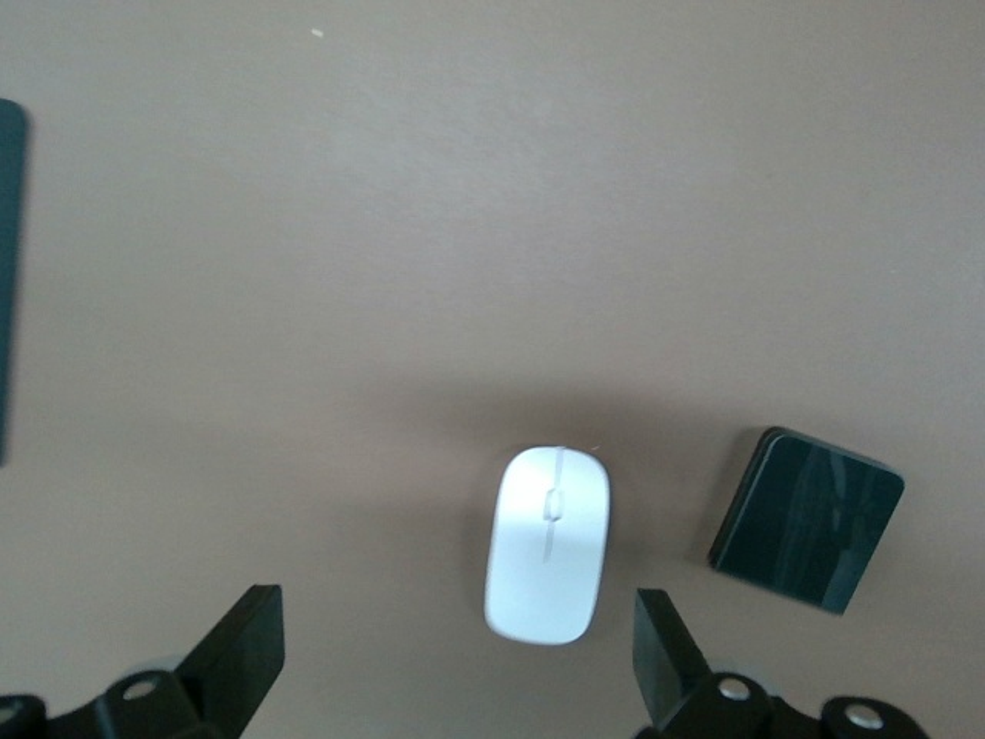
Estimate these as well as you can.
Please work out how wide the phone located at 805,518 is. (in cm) 7.8 centimetres
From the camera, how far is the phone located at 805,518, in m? 0.310 metres
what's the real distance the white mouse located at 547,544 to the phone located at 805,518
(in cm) 13.6 centimetres
